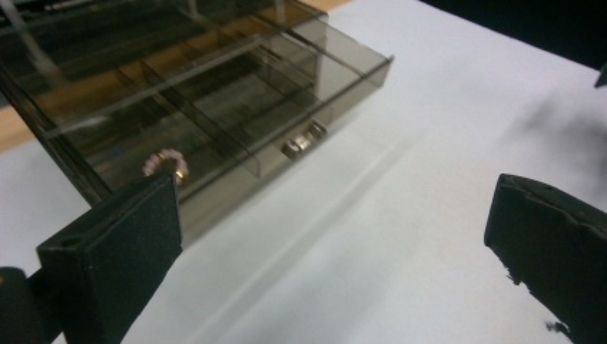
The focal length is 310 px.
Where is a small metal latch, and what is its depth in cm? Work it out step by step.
Position in the image: (298, 145)
Edge pixels: (285, 154), (321, 125)
Span in the image = √((321 - 285)² + (154 - 125)²) = 46 px
Actual span ≈ 3.2 cm
Distance = focal length × actual span / span in the image = 310 × 3.2 / 46 = 21.6 cm
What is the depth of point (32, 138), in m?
0.325
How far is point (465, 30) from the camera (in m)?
0.507
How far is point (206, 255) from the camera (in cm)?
23.3
